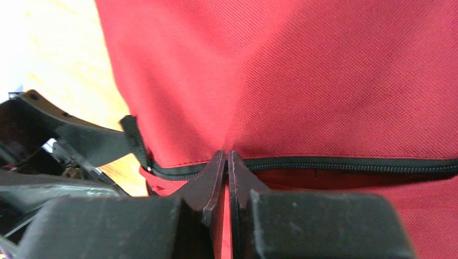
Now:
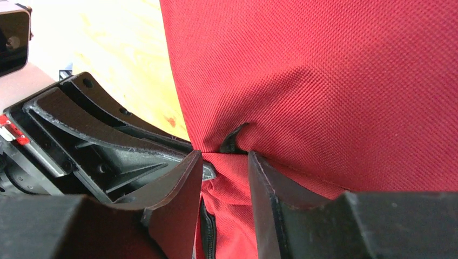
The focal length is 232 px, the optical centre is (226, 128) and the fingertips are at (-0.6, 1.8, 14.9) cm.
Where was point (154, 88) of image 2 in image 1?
[111, 101]
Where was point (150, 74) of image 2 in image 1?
[106, 89]
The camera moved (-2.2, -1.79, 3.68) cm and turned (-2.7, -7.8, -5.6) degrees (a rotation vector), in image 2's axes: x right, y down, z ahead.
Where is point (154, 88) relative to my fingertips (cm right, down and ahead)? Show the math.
In image 1: (111, 101)
Lens distortion: small
With the camera's turn undone = (111, 101) rotated by (2.7, 7.8, 5.6) degrees = (151, 83)
Disparity in y = 83 - 88 = -5 px, too small to triangulate
Estimated depth ≈ 35.7 cm
Right of the camera = (x - centre x) · depth / focal length = (154 - 226) · 35.7 / 232 = -11.1 cm
Down from the camera = (y - centre y) · depth / focal length = (88 - 128) · 35.7 / 232 = -6.2 cm
Offset = (right, down, depth) - fingertips = (-11.1, -6.2, 35.7) - (-0.6, 1.8, 14.9) = (-10.5, -8.0, 20.8) cm
Between the fingers? no
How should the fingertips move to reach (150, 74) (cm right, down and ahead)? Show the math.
In image 1: (106, 89)
Lens distortion: small
With the camera's turn undone = (106, 89) rotated by (2.7, 7.8, 5.6) degrees = (147, 71)
Disparity in x = 147 - 150 = -3 px, too small to triangulate
Estimated depth ≈ 35.6 cm
Right of the camera = (x - centre x) · depth / focal length = (150 - 226) · 35.6 / 232 = -11.7 cm
Down from the camera = (y - centre y) · depth / focal length = (74 - 128) · 35.6 / 232 = -8.3 cm
Offset = (right, down, depth) - fingertips = (-11.7, -8.3, 35.6) - (-0.6, 1.8, 14.9) = (-11.1, -10.1, 20.7) cm
Between the fingers? no
